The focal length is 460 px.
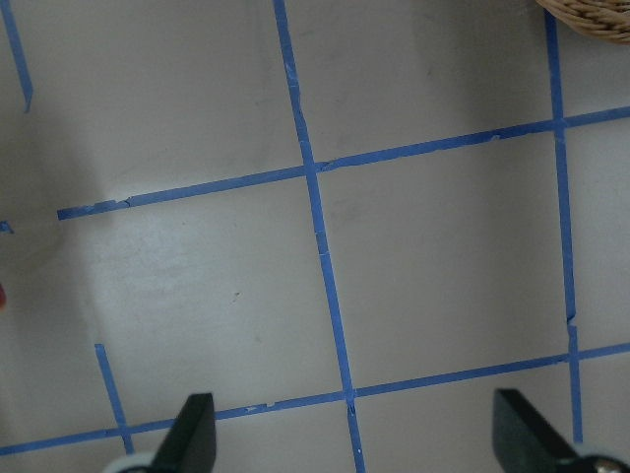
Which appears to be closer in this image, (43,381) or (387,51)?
(387,51)

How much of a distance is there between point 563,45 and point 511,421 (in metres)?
0.397

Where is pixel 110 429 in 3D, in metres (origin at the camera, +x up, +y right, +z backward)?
(-0.207, -0.222, -0.492)

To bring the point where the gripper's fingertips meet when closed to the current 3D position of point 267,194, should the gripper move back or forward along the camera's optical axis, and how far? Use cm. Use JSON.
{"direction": "forward", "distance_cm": 27.9}

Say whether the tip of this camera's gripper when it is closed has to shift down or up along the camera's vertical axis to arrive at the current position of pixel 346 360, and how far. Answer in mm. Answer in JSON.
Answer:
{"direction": "down", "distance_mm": 71}

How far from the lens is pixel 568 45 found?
1.350 ft

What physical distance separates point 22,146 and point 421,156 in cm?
37.7

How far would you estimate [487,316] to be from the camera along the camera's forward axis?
18.35 inches

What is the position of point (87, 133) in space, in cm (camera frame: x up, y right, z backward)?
(9.6, -21.5, -42.7)

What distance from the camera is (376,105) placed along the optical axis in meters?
0.422

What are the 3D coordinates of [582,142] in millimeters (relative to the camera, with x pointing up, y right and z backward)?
(89, 249, -430)

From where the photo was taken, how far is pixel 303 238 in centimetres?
44.8

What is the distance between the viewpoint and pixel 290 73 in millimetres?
416

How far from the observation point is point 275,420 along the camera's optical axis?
0.490 metres

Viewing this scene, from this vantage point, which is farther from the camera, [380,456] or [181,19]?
[380,456]

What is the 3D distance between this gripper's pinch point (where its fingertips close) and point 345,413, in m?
0.354

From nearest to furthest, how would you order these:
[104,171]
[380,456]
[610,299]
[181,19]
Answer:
[181,19] < [104,171] < [610,299] < [380,456]

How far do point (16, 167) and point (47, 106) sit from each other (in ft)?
0.217

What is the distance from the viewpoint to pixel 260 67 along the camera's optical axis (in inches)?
16.34

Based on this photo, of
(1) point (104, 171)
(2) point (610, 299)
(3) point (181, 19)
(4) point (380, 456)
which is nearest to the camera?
(3) point (181, 19)

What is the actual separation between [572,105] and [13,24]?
0.514 metres

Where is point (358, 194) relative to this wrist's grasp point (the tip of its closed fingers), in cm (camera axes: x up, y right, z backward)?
(9.8, 2.8, -27.9)

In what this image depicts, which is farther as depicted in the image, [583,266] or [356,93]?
[583,266]

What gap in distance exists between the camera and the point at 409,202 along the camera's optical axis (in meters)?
0.441

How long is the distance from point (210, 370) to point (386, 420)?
195mm

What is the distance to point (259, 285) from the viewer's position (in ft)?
1.503

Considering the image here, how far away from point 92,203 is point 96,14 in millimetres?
171
